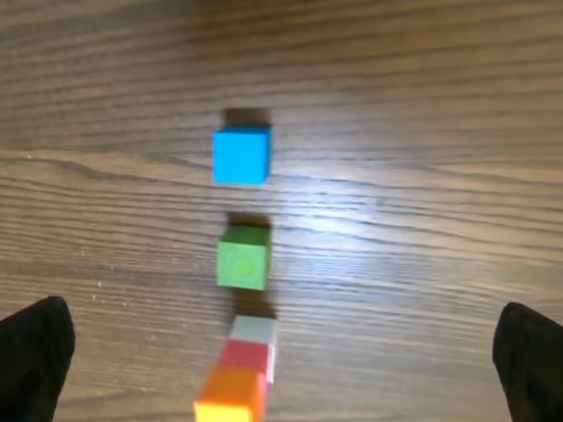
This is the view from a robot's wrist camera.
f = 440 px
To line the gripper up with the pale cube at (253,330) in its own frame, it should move 0.7 in left and 4.8 in down.
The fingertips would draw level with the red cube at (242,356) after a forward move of 3.4 in.
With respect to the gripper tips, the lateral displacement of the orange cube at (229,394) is 1.0 in left.
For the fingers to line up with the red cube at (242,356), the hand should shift 0.9 in left.
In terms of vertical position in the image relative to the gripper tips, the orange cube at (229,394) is further down.
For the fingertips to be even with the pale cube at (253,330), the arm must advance 4.4 in.
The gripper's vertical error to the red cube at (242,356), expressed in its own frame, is 4.5 in down.
